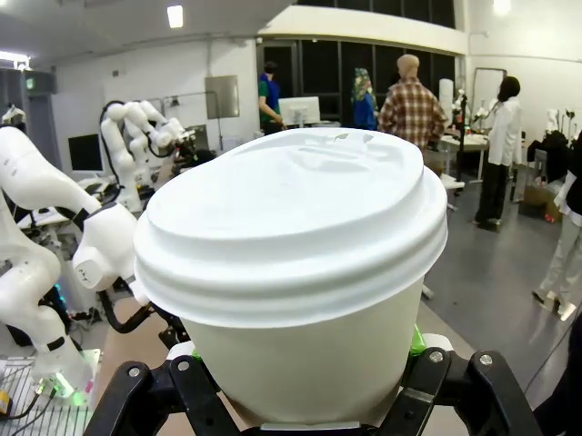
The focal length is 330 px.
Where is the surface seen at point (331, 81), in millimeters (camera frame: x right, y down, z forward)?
(823, -2961, 6347)

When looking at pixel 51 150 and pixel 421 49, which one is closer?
pixel 51 150

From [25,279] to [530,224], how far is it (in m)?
4.52

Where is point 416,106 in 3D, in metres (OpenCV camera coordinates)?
(0.933, -0.880, 2.233)

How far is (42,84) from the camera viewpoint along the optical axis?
4.36 metres

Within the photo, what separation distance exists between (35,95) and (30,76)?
1.260 ft

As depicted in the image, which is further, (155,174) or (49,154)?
(49,154)

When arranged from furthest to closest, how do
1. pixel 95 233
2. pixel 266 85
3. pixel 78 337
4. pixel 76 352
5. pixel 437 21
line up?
1. pixel 437 21
2. pixel 266 85
3. pixel 78 337
4. pixel 76 352
5. pixel 95 233

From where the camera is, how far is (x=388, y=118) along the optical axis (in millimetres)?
2347

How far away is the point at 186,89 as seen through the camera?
5615 millimetres

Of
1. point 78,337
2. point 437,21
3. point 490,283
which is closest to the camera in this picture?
point 78,337

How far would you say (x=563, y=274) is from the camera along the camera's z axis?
1883 mm

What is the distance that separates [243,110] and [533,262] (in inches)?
212.95

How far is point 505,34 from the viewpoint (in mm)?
4829

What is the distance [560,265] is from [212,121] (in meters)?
5.83

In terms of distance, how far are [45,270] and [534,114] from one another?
22.585 feet

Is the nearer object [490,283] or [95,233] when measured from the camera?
[95,233]

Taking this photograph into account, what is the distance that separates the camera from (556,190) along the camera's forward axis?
10.808 ft

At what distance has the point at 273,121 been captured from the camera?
4.15m

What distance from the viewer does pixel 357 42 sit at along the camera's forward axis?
608.2cm

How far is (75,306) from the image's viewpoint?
7.376 feet

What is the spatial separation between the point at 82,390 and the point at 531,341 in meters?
2.45

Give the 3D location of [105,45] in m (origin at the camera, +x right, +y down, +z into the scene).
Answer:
(-3.208, -3.085, 4.448)
